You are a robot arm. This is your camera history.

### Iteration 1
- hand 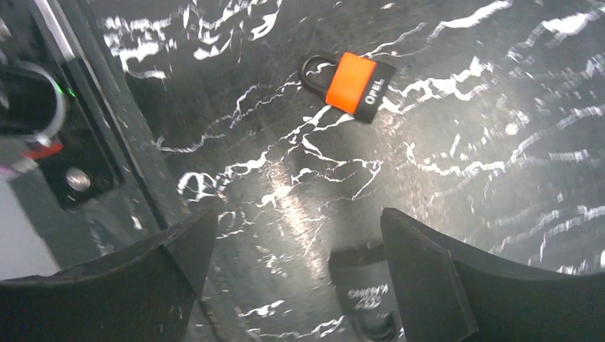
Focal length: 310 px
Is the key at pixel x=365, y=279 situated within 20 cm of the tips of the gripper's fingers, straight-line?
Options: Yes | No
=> Yes

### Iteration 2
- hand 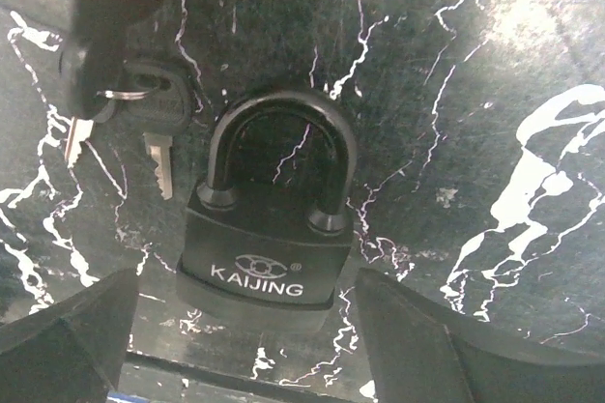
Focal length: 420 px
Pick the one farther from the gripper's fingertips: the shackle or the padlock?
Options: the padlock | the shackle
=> the shackle
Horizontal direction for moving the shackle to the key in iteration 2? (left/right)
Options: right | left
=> left
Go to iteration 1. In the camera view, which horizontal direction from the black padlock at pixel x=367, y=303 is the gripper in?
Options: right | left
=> left
